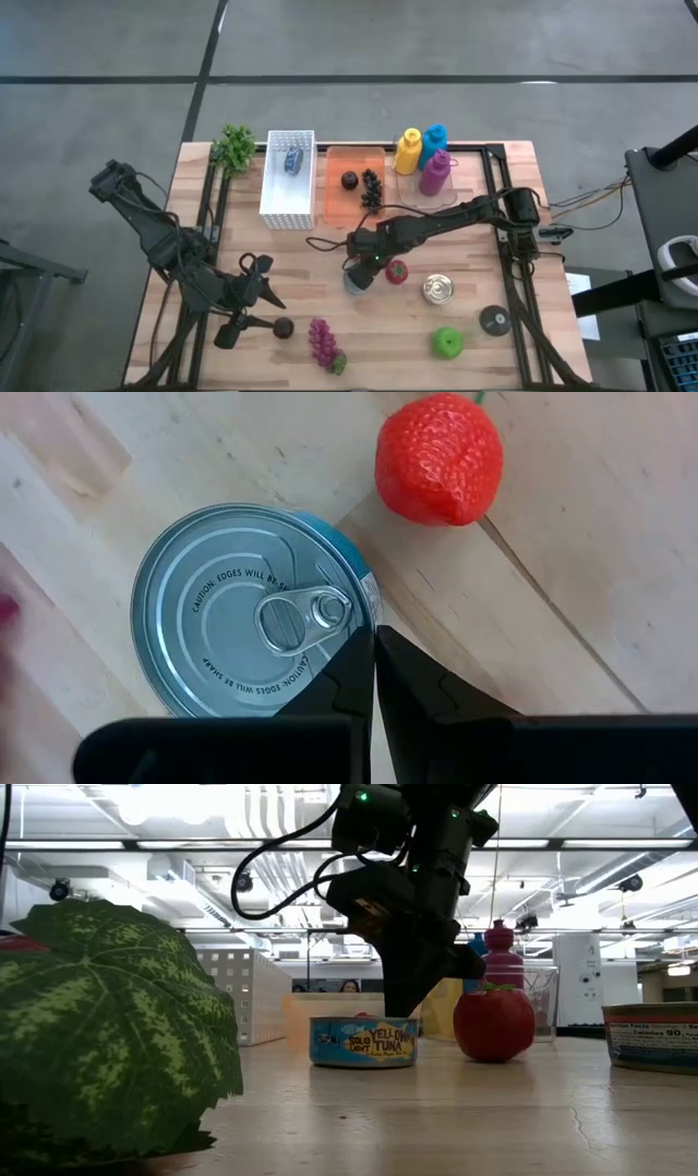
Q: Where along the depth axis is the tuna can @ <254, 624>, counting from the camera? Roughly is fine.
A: 11cm
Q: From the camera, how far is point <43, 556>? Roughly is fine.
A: 16cm
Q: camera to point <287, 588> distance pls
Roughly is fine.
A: 11cm
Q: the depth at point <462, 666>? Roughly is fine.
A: 13cm
